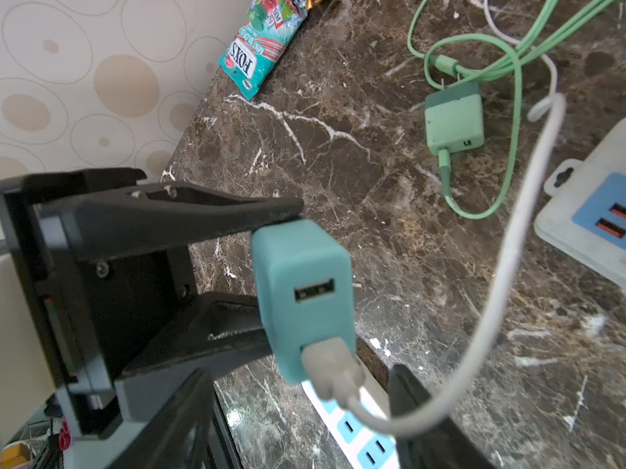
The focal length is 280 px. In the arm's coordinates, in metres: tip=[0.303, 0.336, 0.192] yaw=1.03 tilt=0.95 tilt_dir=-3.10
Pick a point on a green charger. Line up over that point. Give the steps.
Green charger: pixel (454, 121)
Going straight down, the gripper lands at: (429, 337)
Error right in the image: about 0.045 m
Error up in the image: about 0.156 m
Image right, in the arm's axes = (cos(yaw), sin(yaw)) = (cos(1.03), sin(1.03)) = (0.515, 0.857)
Image up, in the arm's axes = (-sin(yaw), cos(yaw)) = (-0.857, 0.515)
Move = error right * image right + error up * image up = 0.045 * (0.515, 0.857) + 0.156 * (-0.857, 0.515) = (-0.111, 0.119) m
New position = tip + move = (0.303, 0.336) + (-0.111, 0.119) = (0.192, 0.455) m
Distance to move = sqrt((-0.111)^2 + 0.119^2) = 0.163 m
Already lined up (within 0.02 m)? 0.163 >= 0.02, so no
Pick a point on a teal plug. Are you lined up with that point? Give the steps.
Teal plug: pixel (303, 285)
Going straight down, the gripper lands at: (429, 337)
Error right in the image: about 0.015 m (measured parallel to the ground, though from here the point appears left of the landing spot)
Error up in the image: about 0.028 m
Image right, in the arm's axes = (cos(yaw), sin(yaw)) = (cos(1.03), sin(1.03)) = (0.515, 0.857)
Image up, in the arm's axes = (-sin(yaw), cos(yaw)) = (-0.857, 0.515)
Move = error right * image right + error up * image up = 0.015 * (0.515, 0.857) + 0.028 * (-0.857, 0.515) = (-0.016, 0.027) m
New position = tip + move = (0.303, 0.336) + (-0.016, 0.027) = (0.287, 0.363) m
Distance to move = sqrt((-0.016)^2 + 0.027^2) = 0.031 m
Lined up (within 0.02 m)? 0.031 >= 0.02, so no
